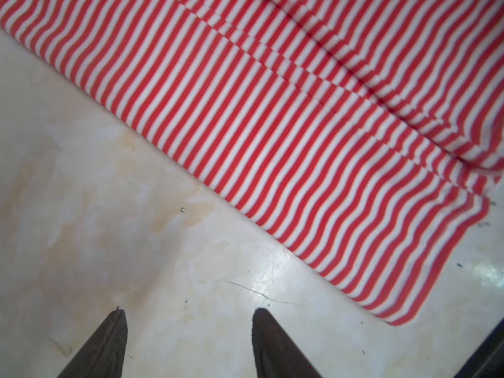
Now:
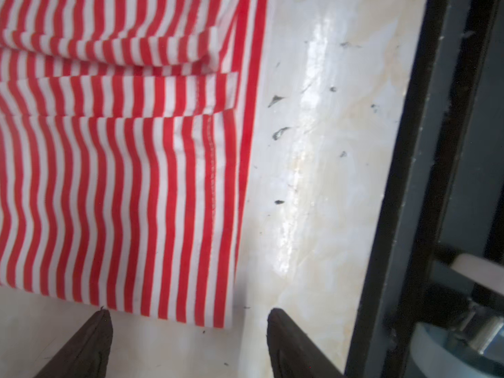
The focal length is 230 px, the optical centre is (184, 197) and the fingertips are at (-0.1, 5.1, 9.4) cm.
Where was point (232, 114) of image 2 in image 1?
[488, 202]
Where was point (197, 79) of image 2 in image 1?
[464, 167]
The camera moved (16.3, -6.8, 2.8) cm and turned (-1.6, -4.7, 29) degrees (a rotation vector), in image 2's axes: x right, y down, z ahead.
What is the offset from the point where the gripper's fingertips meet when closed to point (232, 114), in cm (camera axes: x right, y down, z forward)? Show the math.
Match in image 1: (488, 202)
Lens distortion: small
Without the rotation = (488, 202) rotated by (1.6, 4.7, -29) degrees = (505, 24)
Disparity in x = 505 - 232 = 273 px
Pixels from centre = 505 - 184 = 321 px
Depth = (focal length * move right - pixels from centre * move ahead) / disparity = (230 * 16.3 - 321 * 2.8) / 273 = (3749 - 898.8) / 273 = 2850.2 / 273 = 10.4 cm
Right of the camera ≈ 2.2 cm
Down from the camera ≈ -3.5 cm
From the fingertips = (right, down, depth) - fingertips = (2.2, -3.5, 10.4) - (-0.1, 5.1, 9.4) = (2.3, -8.6, 1.0) cm
Between the fingers? no
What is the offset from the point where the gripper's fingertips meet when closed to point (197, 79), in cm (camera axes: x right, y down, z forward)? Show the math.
Match in image 1: (464, 167)
Lens distortion: small
Without the rotation = (464, 167) rotated by (1.6, 4.7, -29) degrees = (460, 4)
Disparity in x = 460 - 197 = 263 px
Pixels from centre = 460 - 184 = 276 px
Depth = (focal length * move right - pixels from centre * move ahead) / disparity = (230 * 16.3 - 276 * 2.8) / 263 = (3749 - 772.8) / 263 = 2976.2 / 263 = 11.3 cm
Right of the camera ≈ 0.6 cm
Down from the camera ≈ -5.4 cm
From the fingertips = (right, down, depth) - fingertips = (0.6, -5.4, 11.3) - (-0.1, 5.1, 9.4) = (0.7, -10.5, 1.9) cm
Between the fingers? no
